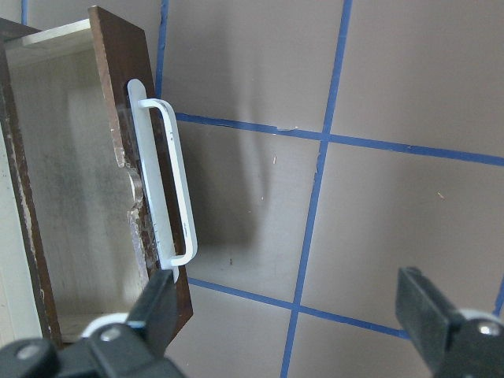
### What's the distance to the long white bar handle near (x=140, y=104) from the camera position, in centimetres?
34.5

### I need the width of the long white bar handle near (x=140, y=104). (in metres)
0.039

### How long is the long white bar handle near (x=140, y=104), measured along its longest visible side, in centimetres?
16.1

